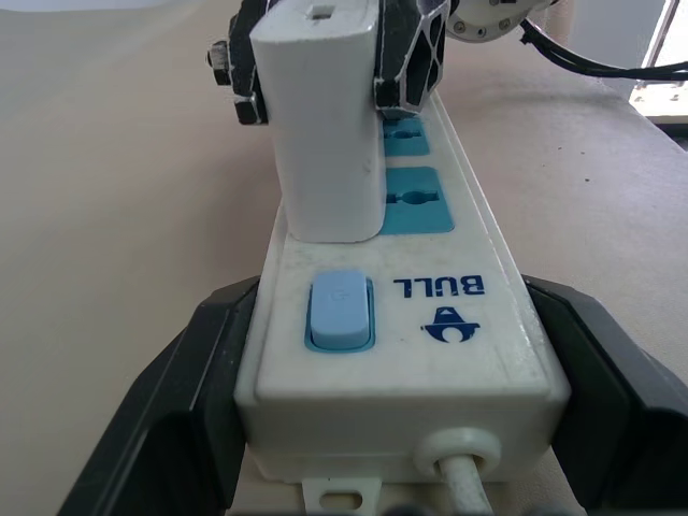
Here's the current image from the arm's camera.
Determine whether the white charger at <323, 118> is positioned farther from the camera than the surface at <649, 241>. Answer yes or no.

no

Depth reading at the surface at <235, 347>?

7.6 cm

The surface at <558, 341> is how far from the camera?

7.6 cm

The surface at <618, 344> is how far from the camera?

6.7 cm

Which of the surface at <461, 377> and the surface at <616, 251> is the camera farther from?

the surface at <616, 251>

Compute the depth of the surface at <288, 410> in camera coordinates.

7.0 cm

How far is the white charger at <323, 118> away from the surface at <616, 251>?

11.9 cm

